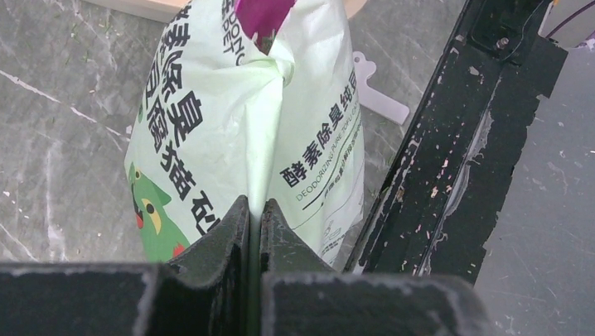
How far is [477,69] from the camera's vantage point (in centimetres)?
41.0

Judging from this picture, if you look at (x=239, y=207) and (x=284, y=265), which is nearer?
(x=284, y=265)

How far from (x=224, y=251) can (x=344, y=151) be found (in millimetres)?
129

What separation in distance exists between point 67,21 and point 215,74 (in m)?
0.305

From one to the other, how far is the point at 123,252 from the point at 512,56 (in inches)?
18.13

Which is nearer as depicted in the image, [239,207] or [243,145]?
[239,207]

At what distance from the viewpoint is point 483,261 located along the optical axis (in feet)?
1.221

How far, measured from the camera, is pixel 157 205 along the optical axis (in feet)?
0.680

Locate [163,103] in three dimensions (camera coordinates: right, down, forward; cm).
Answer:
(-7.2, -3.5, 18.8)

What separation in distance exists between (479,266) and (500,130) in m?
0.148

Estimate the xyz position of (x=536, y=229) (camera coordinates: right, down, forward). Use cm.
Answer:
(24.8, 6.4, 38.6)

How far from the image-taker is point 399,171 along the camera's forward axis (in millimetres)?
379

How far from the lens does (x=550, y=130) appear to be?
0.407 meters

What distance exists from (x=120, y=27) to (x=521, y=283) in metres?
0.492

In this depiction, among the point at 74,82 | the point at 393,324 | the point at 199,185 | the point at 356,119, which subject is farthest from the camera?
the point at 74,82

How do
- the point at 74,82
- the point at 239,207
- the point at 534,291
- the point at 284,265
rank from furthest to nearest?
the point at 534,291, the point at 74,82, the point at 239,207, the point at 284,265

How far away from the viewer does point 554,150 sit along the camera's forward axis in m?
0.404

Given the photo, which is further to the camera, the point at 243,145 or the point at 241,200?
the point at 243,145

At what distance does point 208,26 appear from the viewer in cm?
17.4

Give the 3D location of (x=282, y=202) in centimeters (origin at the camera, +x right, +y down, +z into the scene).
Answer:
(-0.8, 1.7, 17.9)

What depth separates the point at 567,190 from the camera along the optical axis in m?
0.398

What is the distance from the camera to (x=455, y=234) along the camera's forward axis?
37.2cm

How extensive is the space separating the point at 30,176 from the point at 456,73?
457 mm
